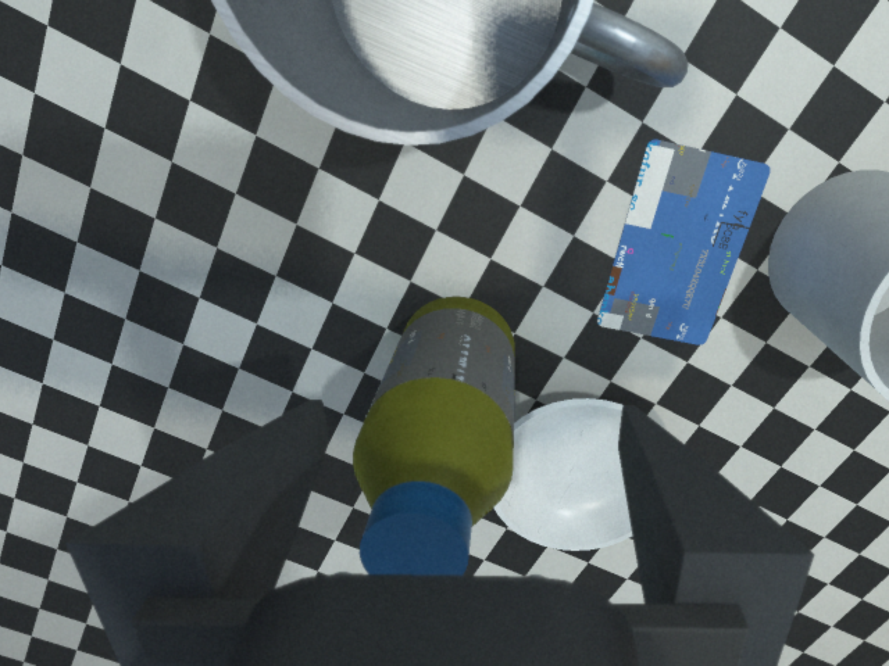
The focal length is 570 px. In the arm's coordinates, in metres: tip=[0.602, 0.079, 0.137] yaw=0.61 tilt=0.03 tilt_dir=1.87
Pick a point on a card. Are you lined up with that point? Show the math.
Card: at (681, 242)
Going straight down, the gripper lands at: (488, 301)
Gap right in the picture ≈ 0.086 m
Gap up in the picture ≈ 0.030 m
Picture right, in the arm's axes = (cos(yaw), sin(yaw)) = (cos(0.61), sin(0.61)) = (0.820, 0.573)
Picture up, in the arm's axes = (-sin(yaw), cos(yaw)) = (-0.573, 0.820)
Move = gap right × picture right + gap up × picture up = 0.086 × (0.820, 0.573) + 0.030 × (-0.573, 0.820) = (0.053, 0.074) m
New position = tip + move = (0.602, 0.079) + (0.053, 0.074) = (0.655, 0.153) m
Length of the move = √(0.053² + 0.074²) = 0.091 m
Lined up (within 0.02 m)? 0.091 ≥ 0.02, so no
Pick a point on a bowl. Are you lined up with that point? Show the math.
Bowl: at (568, 476)
Going straight down, the gripper lands at: (488, 301)
Gap right in the picture ≈ 0.041 m
Gap up in the picture ≈ -0.097 m
Picture right, in the arm's axes = (cos(yaw), sin(yaw)) = (cos(0.61), sin(0.61)) = (0.820, 0.573)
Picture up, in the arm's axes = (-sin(yaw), cos(yaw)) = (-0.573, 0.820)
Move = gap right × picture right + gap up × picture up = 0.041 × (0.820, 0.573) + (-0.097) × (-0.573, 0.820) = (0.089, -0.056) m
New position = tip + move = (0.602, 0.079) + (0.089, -0.056) = (0.691, 0.023) m
Length of the move = √(0.089² + (-0.056)²) = 0.105 m
Lined up (within 0.02 m)? 0.105 ≥ 0.02, so no
